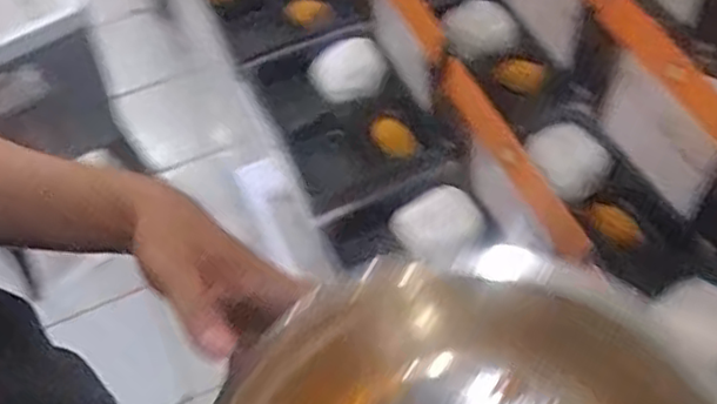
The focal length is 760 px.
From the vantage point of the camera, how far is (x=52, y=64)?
1.275 metres

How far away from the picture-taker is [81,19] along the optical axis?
1.264 metres

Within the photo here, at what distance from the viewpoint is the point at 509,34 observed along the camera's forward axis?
0.959m

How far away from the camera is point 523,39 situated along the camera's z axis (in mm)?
934

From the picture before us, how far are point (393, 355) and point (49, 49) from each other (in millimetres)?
1087

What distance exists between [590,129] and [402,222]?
23.3 cm

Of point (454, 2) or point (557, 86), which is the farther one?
point (454, 2)

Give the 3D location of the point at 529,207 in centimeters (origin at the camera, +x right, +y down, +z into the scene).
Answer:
(17.8, 0.5, 78.8)

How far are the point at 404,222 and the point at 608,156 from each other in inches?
9.21

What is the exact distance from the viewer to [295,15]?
1.013 m

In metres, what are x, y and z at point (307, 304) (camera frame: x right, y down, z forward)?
(-0.027, 0.054, 0.401)

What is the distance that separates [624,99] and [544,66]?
144 mm

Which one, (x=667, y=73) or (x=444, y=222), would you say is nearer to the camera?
(x=667, y=73)

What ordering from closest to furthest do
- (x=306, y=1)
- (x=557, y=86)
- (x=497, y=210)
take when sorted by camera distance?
(x=497, y=210) < (x=557, y=86) < (x=306, y=1)

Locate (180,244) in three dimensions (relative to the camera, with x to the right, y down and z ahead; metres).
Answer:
(-0.098, 0.023, 0.416)

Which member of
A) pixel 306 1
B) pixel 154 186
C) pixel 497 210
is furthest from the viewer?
pixel 306 1

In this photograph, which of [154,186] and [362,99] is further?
[362,99]

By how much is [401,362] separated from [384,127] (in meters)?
0.530

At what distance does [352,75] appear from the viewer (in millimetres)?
932

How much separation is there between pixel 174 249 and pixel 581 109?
0.579 meters

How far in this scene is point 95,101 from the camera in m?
1.286

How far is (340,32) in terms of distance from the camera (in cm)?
95.7

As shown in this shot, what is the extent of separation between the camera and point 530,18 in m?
0.913
